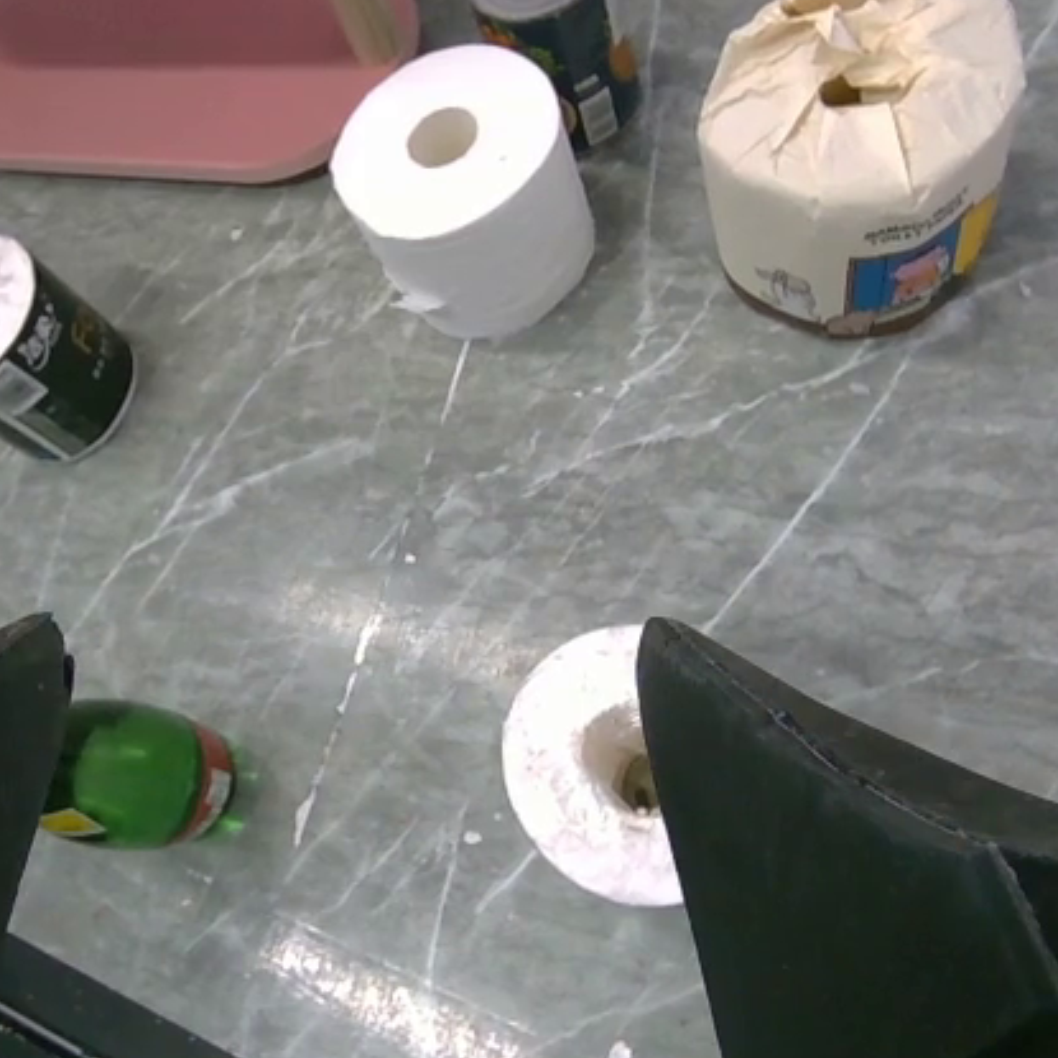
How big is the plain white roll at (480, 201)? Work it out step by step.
Actual size ≈ 14.3 cm
Endpoints: (403, 67), (545, 314)
Apparent size = √((545 - 403)² + (314 - 67)²) = 285 px
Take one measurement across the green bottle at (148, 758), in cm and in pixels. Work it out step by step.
Actual size ≈ 6.0 cm
Endpoints: (128, 844), (160, 710)
Apparent size = √((160 - 128)² + (844 - 710)²) = 138 px
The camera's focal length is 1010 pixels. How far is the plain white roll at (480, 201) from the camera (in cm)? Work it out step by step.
Depth = focal length · actual size / apparent size = 1010 · 14.3 / 285 = 50.7 cm
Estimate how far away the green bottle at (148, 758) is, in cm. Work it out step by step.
Depth = focal length · actual size / apparent size = 1010 · 6.0 / 138 = 43.9 cm
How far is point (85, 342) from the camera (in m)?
0.584
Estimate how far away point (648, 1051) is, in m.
0.412
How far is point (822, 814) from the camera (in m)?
0.087
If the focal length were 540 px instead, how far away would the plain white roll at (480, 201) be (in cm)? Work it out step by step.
Depth = focal length · actual size / apparent size = 540 · 14.3 / 285 = 27.1 cm
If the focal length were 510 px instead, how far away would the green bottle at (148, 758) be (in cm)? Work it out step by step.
Depth = focal length · actual size / apparent size = 510 · 6.0 / 138 = 22.2 cm
